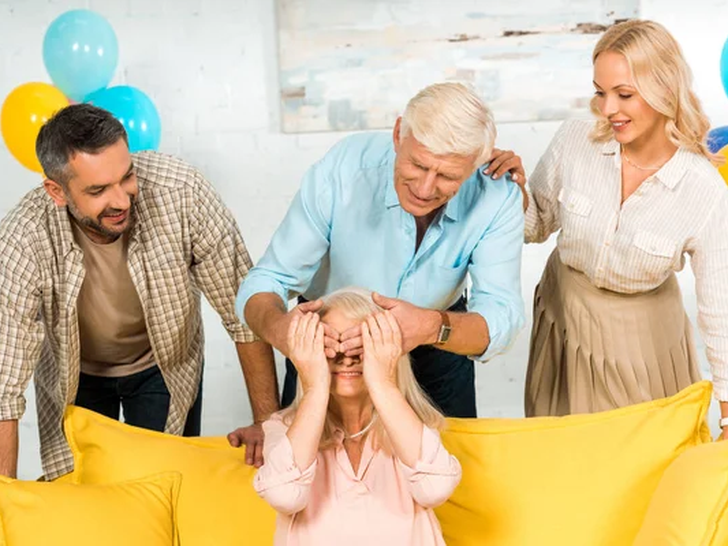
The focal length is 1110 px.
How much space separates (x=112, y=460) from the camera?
232cm

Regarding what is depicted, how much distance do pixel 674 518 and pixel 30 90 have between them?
239 cm

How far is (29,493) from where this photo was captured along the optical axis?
2109 millimetres

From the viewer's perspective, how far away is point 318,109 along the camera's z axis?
157 inches

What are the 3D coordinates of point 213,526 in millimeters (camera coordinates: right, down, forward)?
(-303, 511, 2237)

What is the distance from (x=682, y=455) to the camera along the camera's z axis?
213 centimetres

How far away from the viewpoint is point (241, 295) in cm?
226

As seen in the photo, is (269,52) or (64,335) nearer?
(64,335)

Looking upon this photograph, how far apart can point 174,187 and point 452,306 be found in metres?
0.68

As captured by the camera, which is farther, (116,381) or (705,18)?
(705,18)

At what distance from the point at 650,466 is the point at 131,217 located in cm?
121

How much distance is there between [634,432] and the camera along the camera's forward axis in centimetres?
222

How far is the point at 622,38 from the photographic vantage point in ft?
7.56

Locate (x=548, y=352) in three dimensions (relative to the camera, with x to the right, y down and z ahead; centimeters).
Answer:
(46, 20, 275)

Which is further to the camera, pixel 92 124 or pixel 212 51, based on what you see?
pixel 212 51

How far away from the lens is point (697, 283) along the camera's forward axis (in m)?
2.39

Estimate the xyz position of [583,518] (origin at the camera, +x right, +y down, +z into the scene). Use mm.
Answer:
(429, 478, 2154)

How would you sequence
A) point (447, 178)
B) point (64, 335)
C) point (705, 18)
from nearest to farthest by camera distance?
1. point (447, 178)
2. point (64, 335)
3. point (705, 18)

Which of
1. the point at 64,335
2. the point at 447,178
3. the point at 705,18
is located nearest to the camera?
the point at 447,178

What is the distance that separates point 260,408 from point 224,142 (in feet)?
5.55

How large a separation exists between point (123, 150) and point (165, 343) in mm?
500

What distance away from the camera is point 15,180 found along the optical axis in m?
4.16

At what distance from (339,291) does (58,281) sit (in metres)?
0.68
